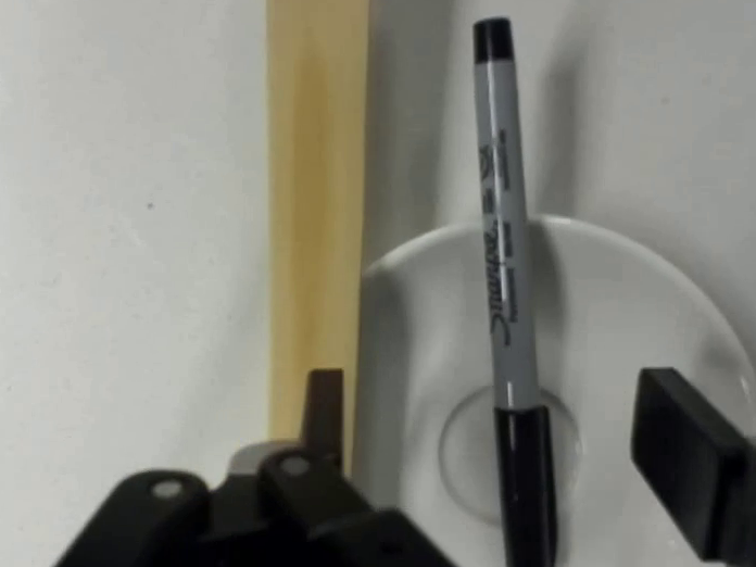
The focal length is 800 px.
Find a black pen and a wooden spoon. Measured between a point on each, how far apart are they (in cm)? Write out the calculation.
Black pen: pixel (506, 274), depth ≈ 18.3 cm
Wooden spoon: pixel (315, 187), depth ≈ 18.0 cm
Gap in the image plane ≈ 4.8 cm
Depth gap = 18.3 - 18.0 = 0.3 cm
Total distance = √(gap in the image plane² + depth gap²) = √(4.8² + 0.3²) = 4.8 cm
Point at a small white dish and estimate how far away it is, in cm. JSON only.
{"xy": [659, 295], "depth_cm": 19.4}
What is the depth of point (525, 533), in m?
0.190
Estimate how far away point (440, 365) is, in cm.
20.4
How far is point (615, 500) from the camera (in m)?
0.205
